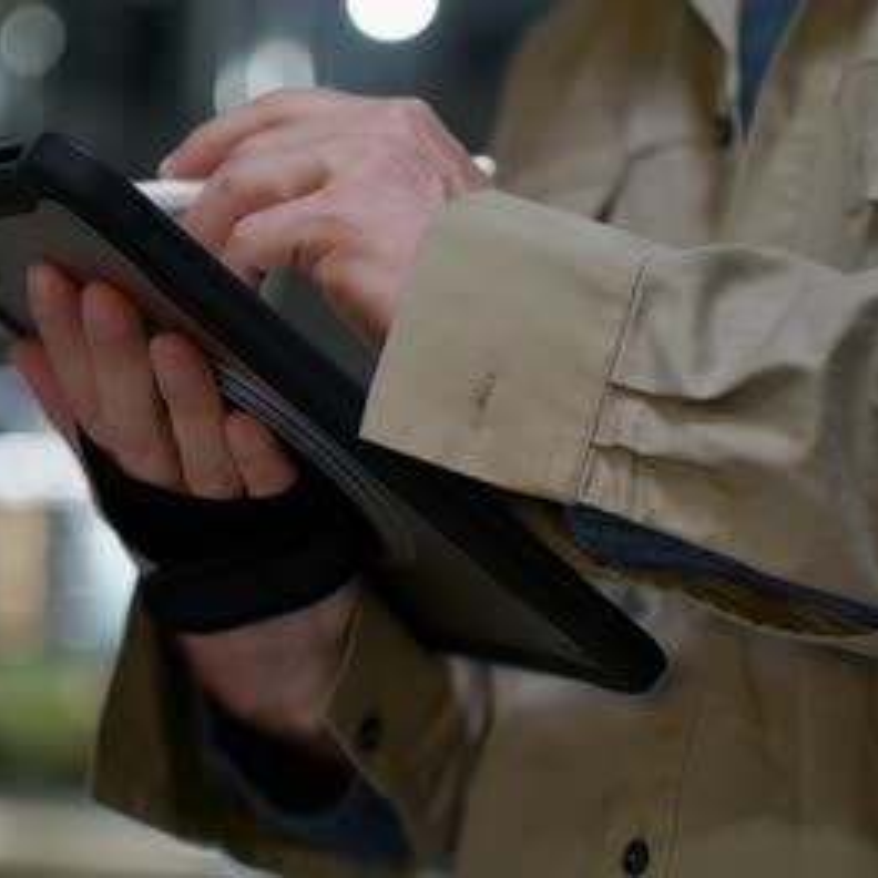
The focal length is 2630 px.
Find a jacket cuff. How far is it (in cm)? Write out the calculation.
Location: (507, 344)
Edges: (457, 470), (560, 214)
Size in the image = sqrt((560 - 457)^2 + (470 - 214)^2) = 276 px
True size: about 8.4 cm
Depth = focal length * true size / size in the image = 2630 * 8.4 / 276 = 80.0 cm
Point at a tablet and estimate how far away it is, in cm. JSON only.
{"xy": [281, 387], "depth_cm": 82.4}
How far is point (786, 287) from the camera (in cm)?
79.1
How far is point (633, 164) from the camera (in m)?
1.008
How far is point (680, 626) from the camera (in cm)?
90.9
